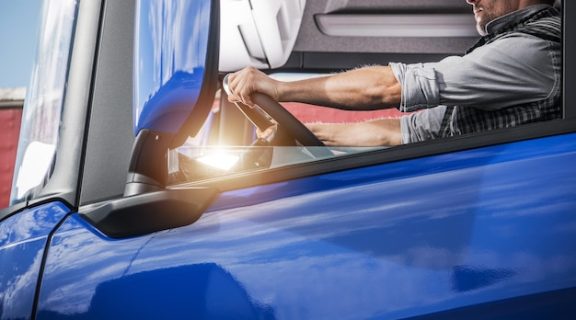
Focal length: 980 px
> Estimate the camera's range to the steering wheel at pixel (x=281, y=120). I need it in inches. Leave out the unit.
94
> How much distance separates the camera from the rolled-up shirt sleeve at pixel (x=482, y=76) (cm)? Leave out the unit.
212
